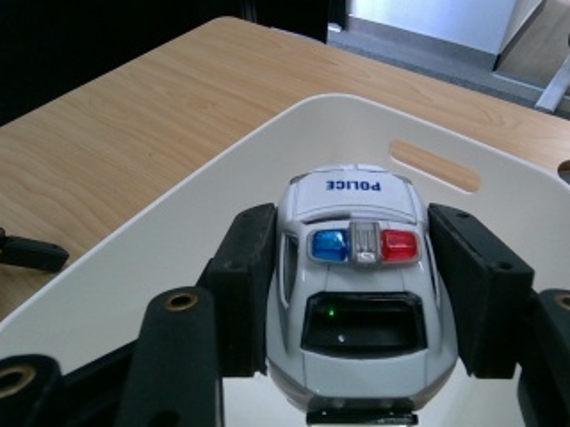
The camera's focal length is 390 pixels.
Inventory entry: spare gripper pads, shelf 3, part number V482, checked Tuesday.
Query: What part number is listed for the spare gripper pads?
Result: The part number listed is V482.
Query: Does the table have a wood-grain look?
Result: Yes, it does.
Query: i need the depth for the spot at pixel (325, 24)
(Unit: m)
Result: About 1.364 meters from the camera.
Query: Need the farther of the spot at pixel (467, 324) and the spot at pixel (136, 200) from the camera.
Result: Probably the spot at pixel (136, 200).
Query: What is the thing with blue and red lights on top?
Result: A toy police car.
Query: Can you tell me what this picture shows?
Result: A black gripper holds a white toy police car over a white plastic bin on a light wooden table.
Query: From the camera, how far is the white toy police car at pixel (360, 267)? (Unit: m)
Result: Its depth is about 0.070 meters.
